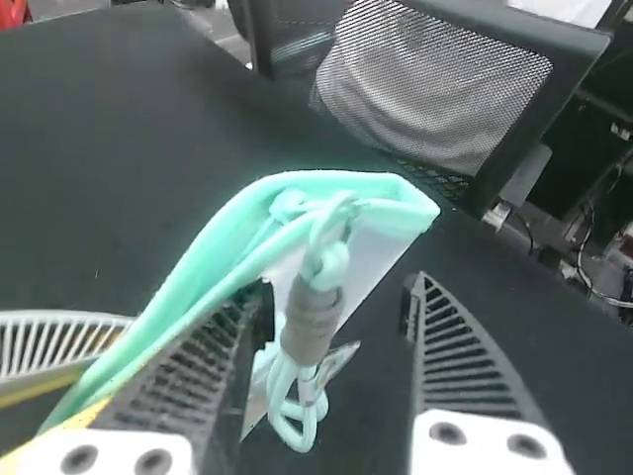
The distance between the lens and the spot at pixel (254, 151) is 45.3cm.
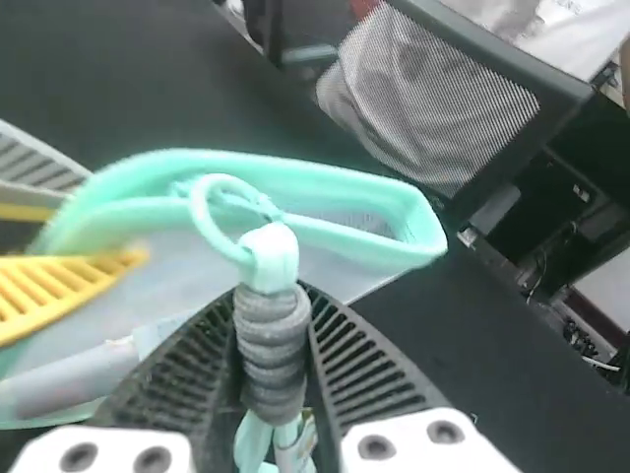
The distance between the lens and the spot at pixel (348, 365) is 9.6cm.
